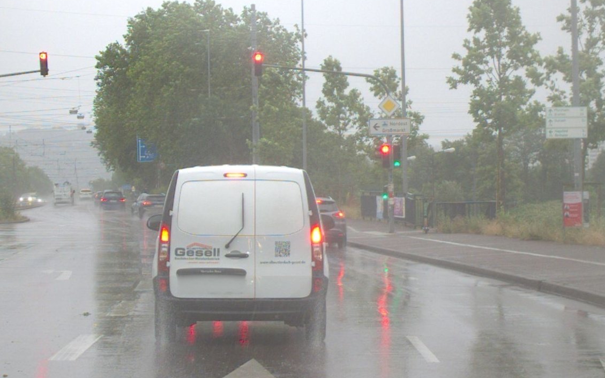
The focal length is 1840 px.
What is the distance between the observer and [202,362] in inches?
705

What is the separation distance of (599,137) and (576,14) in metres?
3.37

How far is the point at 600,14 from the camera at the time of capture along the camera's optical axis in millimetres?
49843

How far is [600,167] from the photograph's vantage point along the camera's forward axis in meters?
48.9

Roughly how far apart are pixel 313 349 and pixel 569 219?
30944 millimetres

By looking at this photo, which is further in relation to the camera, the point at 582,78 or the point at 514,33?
the point at 514,33

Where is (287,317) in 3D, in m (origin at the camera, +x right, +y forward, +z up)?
(-0.15, 17.88, -1.24)

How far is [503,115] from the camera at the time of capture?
60411mm

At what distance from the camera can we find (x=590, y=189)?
44273mm

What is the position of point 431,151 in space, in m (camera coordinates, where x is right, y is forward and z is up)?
(4.68, 66.60, 1.34)

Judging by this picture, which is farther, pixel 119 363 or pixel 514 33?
pixel 514 33

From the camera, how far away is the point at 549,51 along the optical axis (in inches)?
2370

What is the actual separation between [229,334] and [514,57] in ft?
144

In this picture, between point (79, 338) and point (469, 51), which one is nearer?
point (79, 338)

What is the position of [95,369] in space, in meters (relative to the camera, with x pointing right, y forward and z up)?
(-1.97, 17.47, -1.71)

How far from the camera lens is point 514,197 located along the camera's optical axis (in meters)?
60.1

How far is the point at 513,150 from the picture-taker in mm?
60149

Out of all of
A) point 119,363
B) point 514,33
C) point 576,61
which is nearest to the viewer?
point 119,363

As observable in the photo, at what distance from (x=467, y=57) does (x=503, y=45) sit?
49.9 inches

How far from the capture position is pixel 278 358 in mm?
17586

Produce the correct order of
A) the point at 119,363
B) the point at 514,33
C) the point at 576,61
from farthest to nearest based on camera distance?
the point at 514,33 > the point at 576,61 > the point at 119,363

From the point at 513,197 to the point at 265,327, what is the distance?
43.2 meters

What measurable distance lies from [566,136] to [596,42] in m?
5.72
